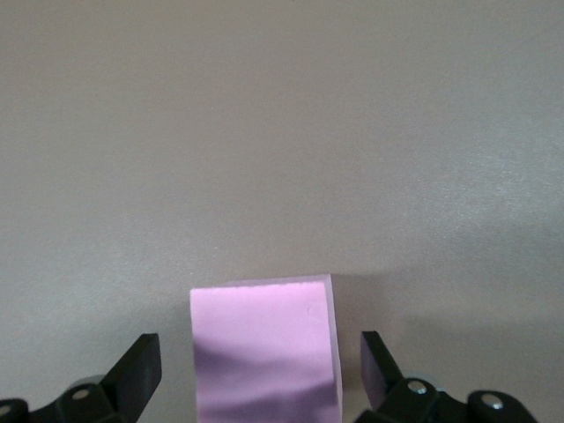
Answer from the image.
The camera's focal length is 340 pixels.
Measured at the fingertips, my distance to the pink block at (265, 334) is 29 millimetres.
